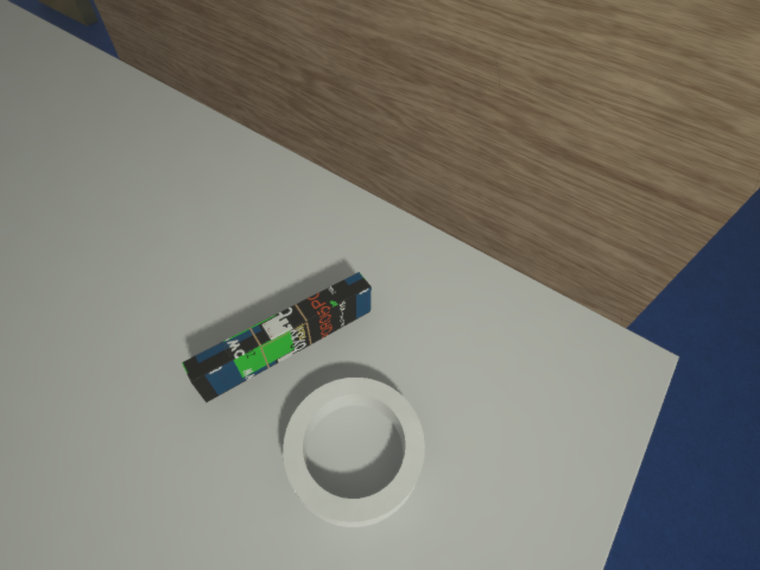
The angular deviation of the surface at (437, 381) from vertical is 90 deg.
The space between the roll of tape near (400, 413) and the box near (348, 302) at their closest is 0.05 m.
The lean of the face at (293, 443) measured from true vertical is 90 deg.
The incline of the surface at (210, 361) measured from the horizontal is 1 deg.
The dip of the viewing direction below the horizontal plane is 54 deg.
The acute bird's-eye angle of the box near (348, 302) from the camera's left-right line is 34 deg.
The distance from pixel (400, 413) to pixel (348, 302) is 0.10 m.
